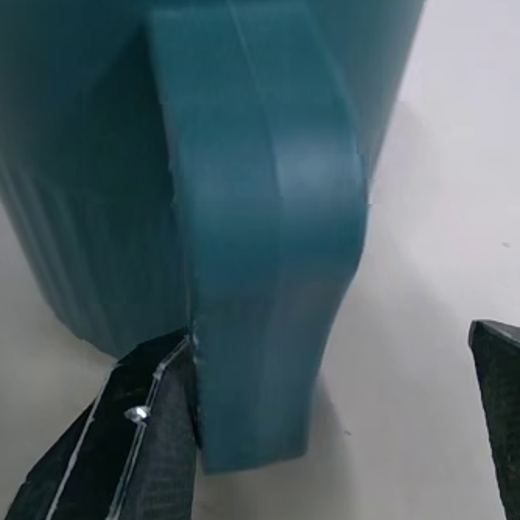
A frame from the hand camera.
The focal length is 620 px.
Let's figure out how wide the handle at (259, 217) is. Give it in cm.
1.9
